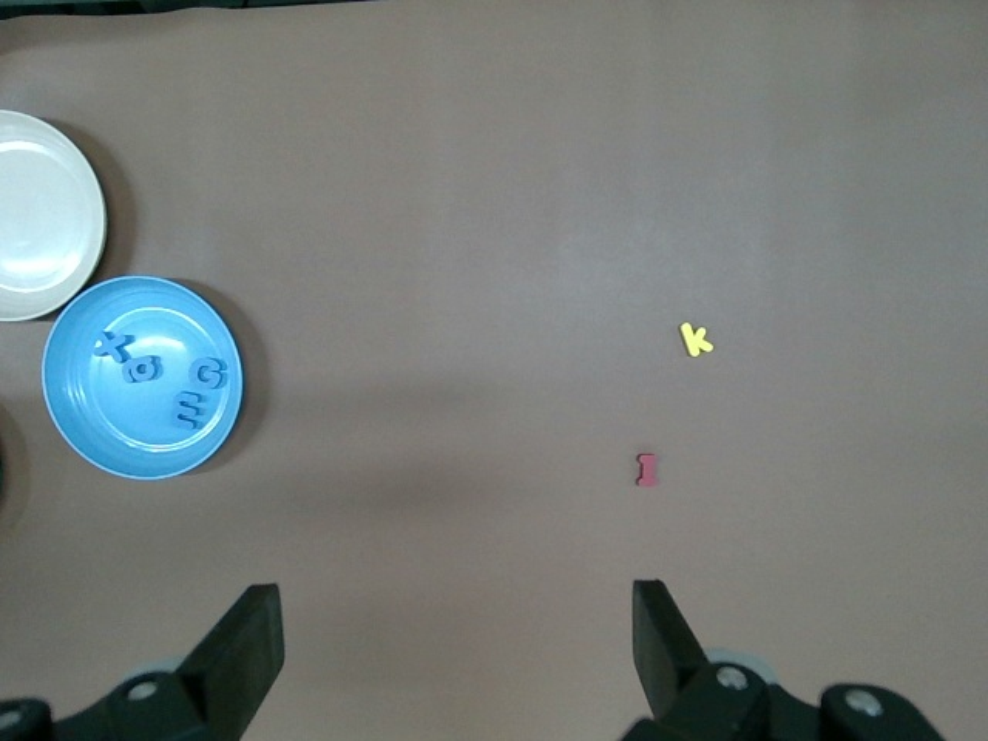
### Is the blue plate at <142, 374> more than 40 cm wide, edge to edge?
No

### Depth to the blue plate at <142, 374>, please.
0.590 m

